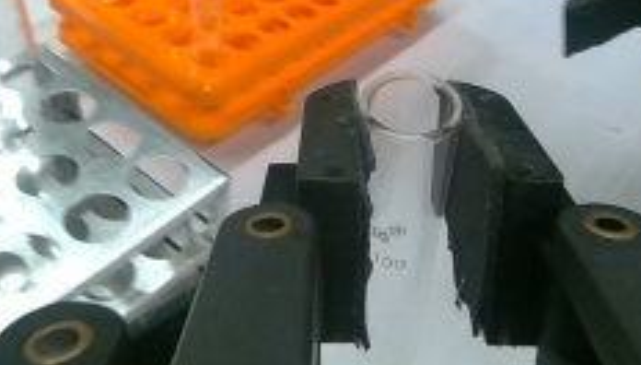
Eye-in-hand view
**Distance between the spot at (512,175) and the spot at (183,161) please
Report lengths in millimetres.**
142 millimetres

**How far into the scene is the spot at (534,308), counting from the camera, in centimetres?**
8.4 centimetres

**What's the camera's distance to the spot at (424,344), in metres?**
0.251 metres

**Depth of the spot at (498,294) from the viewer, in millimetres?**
83 millimetres

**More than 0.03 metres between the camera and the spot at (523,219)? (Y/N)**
Y

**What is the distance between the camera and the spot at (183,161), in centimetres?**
20.1 centimetres

